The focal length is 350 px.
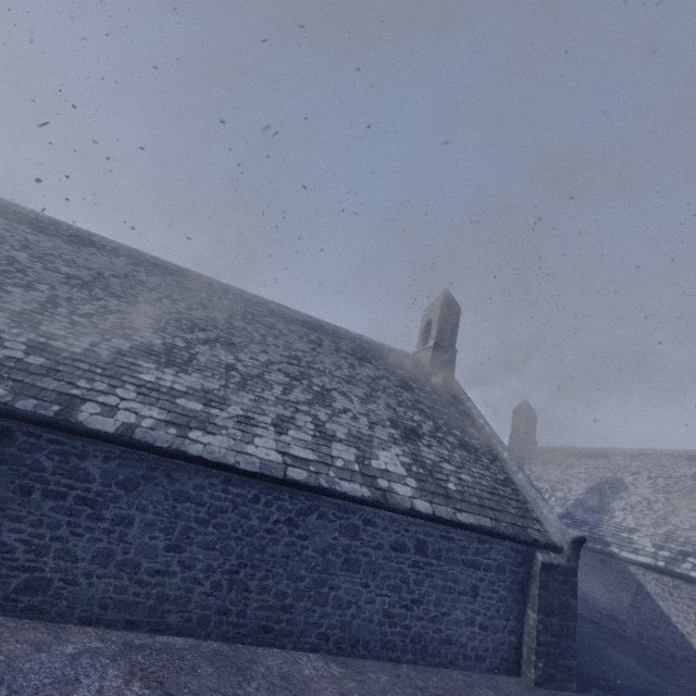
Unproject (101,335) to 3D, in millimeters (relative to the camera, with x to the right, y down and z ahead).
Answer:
(-5834, -296, 8242)

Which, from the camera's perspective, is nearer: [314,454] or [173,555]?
[173,555]

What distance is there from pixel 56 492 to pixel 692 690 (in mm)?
17035

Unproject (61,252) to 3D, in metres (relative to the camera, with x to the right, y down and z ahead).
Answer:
(-9.07, -3.01, 11.02)

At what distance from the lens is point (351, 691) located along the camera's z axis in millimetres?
5738

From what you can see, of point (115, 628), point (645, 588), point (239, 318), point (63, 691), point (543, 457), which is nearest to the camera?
point (63, 691)

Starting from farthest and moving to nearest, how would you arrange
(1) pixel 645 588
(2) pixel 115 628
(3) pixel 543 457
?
(3) pixel 543 457 > (1) pixel 645 588 > (2) pixel 115 628

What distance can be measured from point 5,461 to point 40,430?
2.05ft

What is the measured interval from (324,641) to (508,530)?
4.90 m

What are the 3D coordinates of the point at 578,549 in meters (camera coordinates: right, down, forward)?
(5.80, 5.09, 8.78)

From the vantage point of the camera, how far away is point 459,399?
1418cm

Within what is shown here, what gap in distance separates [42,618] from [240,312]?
9.12 m

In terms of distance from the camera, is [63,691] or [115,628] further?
[115,628]

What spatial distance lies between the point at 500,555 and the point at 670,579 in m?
10.9

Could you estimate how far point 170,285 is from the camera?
40.1 ft

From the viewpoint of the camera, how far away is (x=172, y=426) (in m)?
6.86

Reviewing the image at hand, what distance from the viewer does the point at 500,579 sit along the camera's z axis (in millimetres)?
8289

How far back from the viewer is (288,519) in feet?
22.9

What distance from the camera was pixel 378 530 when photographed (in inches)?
298

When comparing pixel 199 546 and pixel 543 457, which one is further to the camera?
pixel 543 457

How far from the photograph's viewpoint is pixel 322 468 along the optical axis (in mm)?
7656

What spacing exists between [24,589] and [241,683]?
3688 millimetres

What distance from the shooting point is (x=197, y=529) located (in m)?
6.41
